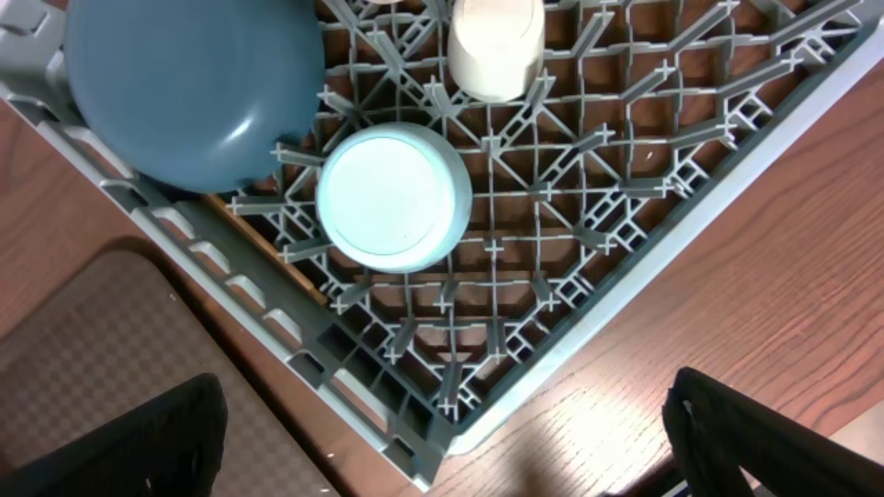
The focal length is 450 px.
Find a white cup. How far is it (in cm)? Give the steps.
Pixel: (495, 39)
Edge pixels: (449, 51), (542, 51)
Span in the image = 542 - 449 = 93 px
True span: about 6.2 cm
Depth = focal length * true span / span in the image = 450 * 6.2 / 93 = 30.0 cm
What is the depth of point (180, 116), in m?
0.315
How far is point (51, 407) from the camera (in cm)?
46.6
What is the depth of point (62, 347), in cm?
45.8
